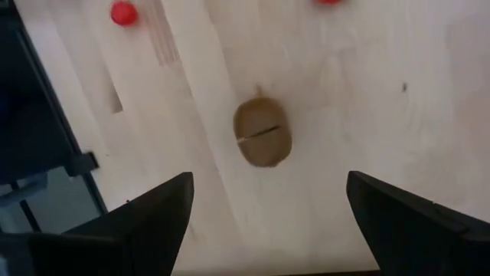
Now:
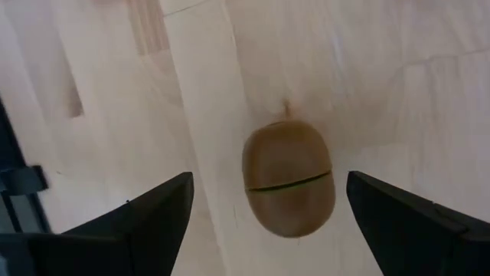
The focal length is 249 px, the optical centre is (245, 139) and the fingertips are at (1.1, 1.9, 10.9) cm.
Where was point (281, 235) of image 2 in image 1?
[260, 166]
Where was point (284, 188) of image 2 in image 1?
[259, 135]
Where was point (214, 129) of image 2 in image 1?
[214, 109]
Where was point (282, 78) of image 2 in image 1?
[254, 71]
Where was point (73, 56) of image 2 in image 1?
[112, 69]
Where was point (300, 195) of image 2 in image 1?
[269, 139]
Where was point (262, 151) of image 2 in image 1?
[245, 116]
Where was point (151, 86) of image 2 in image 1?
[169, 86]
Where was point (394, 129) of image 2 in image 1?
[325, 97]
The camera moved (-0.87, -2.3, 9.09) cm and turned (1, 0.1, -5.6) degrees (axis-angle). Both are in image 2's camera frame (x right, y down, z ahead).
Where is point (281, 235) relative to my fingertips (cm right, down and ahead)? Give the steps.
In image 1: (260, 166)
Lens distortion: small
Corrected for the turn = (260, 166) rotated by (-1, -0.1, 5.6) degrees = (257, 172)
Disparity in y = 172 - 235 = -63 px
Pixels from centre = 172 - 139 = 33 px
Depth = (focal length × move down - pixels from centre × move ahead) / disparity = (249 × (-2.3) - 33 × 9.09) / (-63) = (-572.7 - 299.97) / (-63) = -872.67 / (-63) = 13.9 cm
Right of the camera = (x - centre x) × depth / focal length = (281 - 245) × 13.9 / 249 = 2.0 cm
Down from the camera = (y - centre y) × depth / focal length = (235 - 139) × 13.9 / 249 = 5.4 cm
Offset = (right, down, depth) - fingertips = (2.0, 5.4, 13.9) - (1.1, 1.9, 10.9) = (0.9, 3.5, 3.0) cm
If I closed now, would that point be between the fingertips? no
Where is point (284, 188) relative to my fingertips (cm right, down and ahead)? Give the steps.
In image 1: (259, 135)
Lens distortion: small
Corrected for the turn = (259, 135) rotated by (-1, -0.1, 5.6) degrees = (259, 141)
Disparity in y = 141 - 188 = -47 px
Pixels from centre = 141 - 139 = 2 px
Depth = (focal length × move down - pixels from centre × move ahead) / disparity = (249 × (-2.3) - 2 × 9.09) / (-47) = (-572.7 - 18.18) / (-47) = -590.88 / (-47) = 12.6 cm
Right of the camera = (x - centre x) × depth / focal length = (284 - 245) × 12.6 / 249 = 2.0 cm
Down from the camera = (y - centre y) × depth / focal length = (188 - 139) × 12.6 / 249 = 2.5 cm
Offset = (right, down, depth) - fingertips = (2.0, 2.5, 12.6) - (1.1, 1.9, 10.9) = (0.9, 0.6, 1.7) cm
If I closed now, would that point be between the fingertips? maybe
